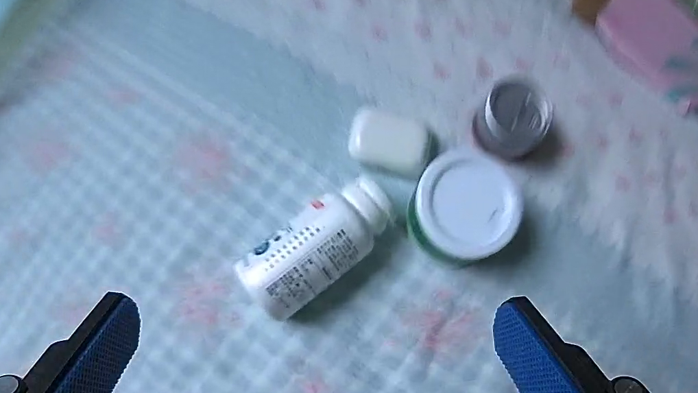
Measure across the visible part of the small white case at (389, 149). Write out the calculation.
True size ≈ 4.3 cm
Edges: (383, 172), (400, 116)
Size in pixels = √((400 − 383)² + (172 − 116)²) = 59 px
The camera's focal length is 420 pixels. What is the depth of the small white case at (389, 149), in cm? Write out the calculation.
Depth = focal length × true size / size in pixels = 420 × 4.3 / 59 = 30.6 cm
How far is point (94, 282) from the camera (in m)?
0.297
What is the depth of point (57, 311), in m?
0.292
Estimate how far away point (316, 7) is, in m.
0.348
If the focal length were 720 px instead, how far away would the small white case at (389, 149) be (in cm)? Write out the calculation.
Depth = focal length × true size / size in pixels = 720 × 4.3 / 59 = 52.5 cm
